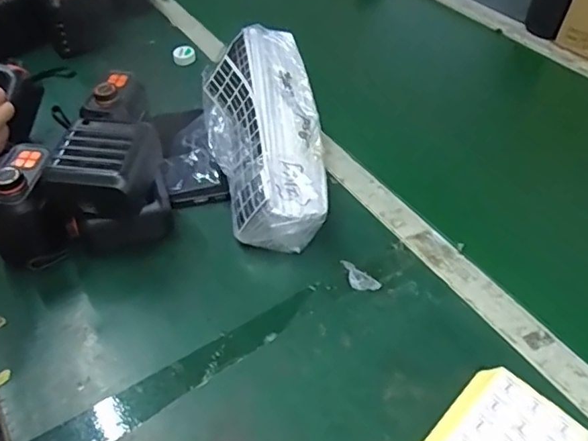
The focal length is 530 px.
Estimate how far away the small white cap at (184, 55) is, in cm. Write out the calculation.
Opposite edges: (172, 55), (196, 55)
True span ≈ 3.6 cm
Apparent span = 196 - 172 = 24 px
Distance = focal length * true span / apparent span = 530 * 3.6 / 24 = 79.5 cm
